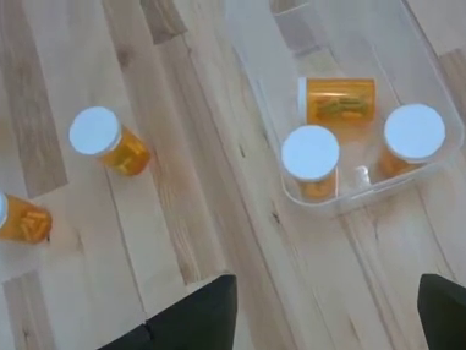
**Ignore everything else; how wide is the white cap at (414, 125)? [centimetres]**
4.4 cm.

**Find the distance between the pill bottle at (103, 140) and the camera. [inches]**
13.3 in.

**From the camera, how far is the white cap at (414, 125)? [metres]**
0.302 m.

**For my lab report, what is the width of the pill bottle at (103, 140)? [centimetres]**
3.8 cm.

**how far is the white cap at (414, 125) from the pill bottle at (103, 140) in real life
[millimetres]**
257 mm.

